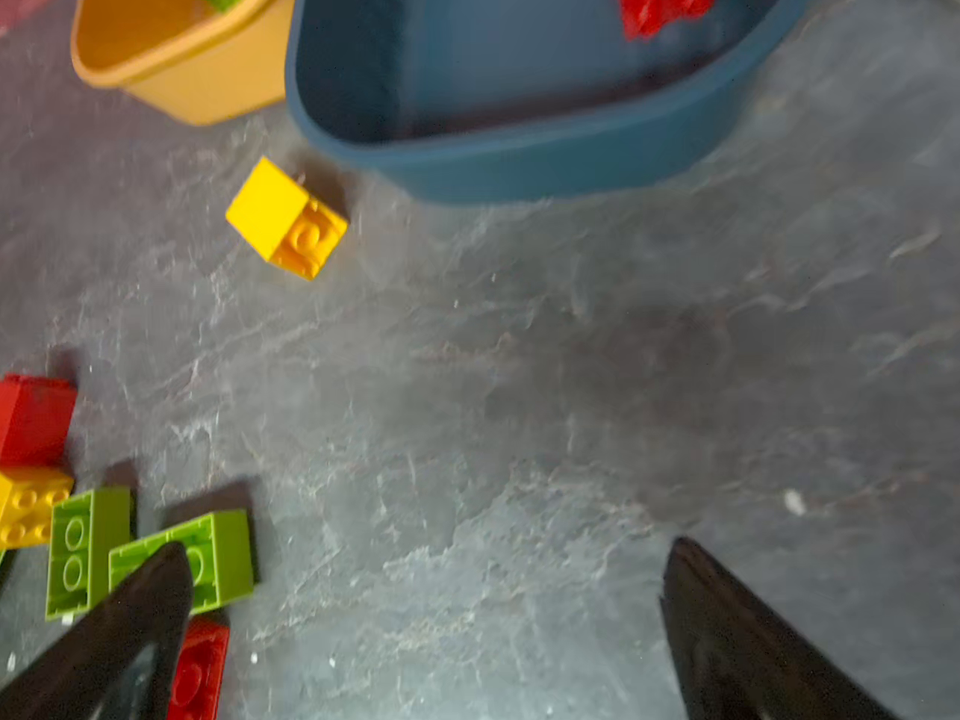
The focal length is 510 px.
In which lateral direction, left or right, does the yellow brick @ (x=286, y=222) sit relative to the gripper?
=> left
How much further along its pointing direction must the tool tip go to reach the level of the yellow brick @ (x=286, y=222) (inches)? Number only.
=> 5.6
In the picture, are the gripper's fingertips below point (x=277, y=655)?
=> no
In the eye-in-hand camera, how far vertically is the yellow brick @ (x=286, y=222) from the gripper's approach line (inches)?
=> up by 0.5
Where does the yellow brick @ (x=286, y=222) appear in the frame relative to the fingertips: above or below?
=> above
